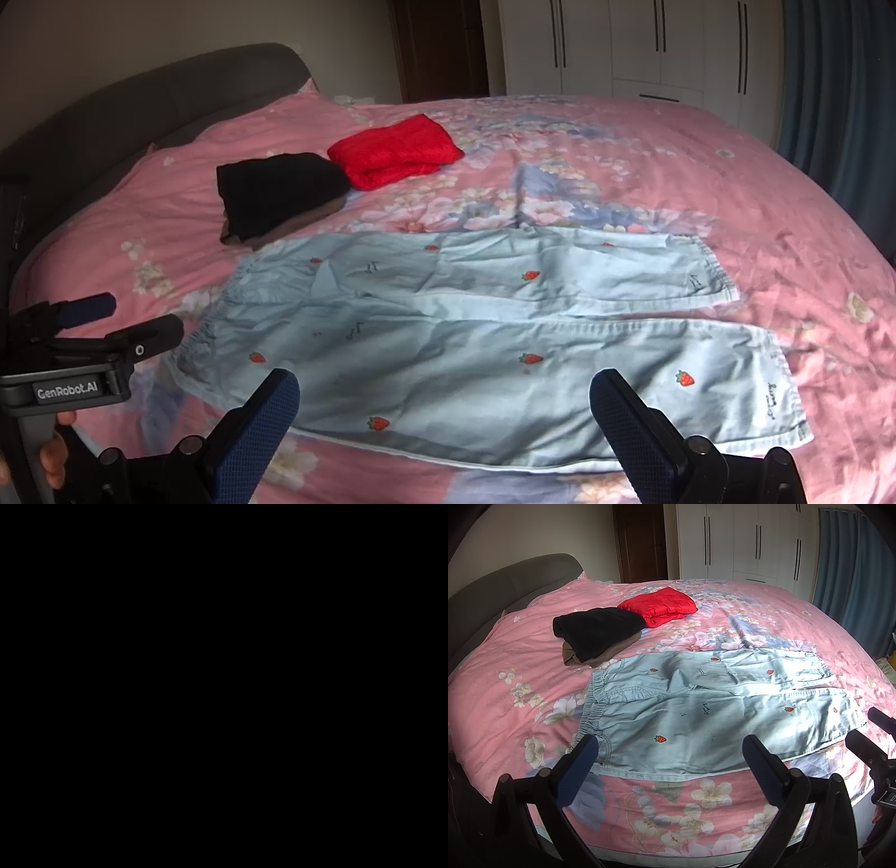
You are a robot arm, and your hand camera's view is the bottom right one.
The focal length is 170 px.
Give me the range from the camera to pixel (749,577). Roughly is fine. Pixel (749,577) has a depth from the camera of 199 cm.
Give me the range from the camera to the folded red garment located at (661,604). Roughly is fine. The folded red garment located at (661,604) has a depth from the camera of 54 cm.
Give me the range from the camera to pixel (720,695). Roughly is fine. Pixel (720,695) has a depth from the camera of 34 cm.
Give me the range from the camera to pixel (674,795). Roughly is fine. Pixel (674,795) has a depth from the camera of 21 cm.
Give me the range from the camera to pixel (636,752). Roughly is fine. Pixel (636,752) has a depth from the camera of 25 cm.
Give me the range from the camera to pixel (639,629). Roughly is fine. Pixel (639,629) has a depth from the camera of 51 cm.
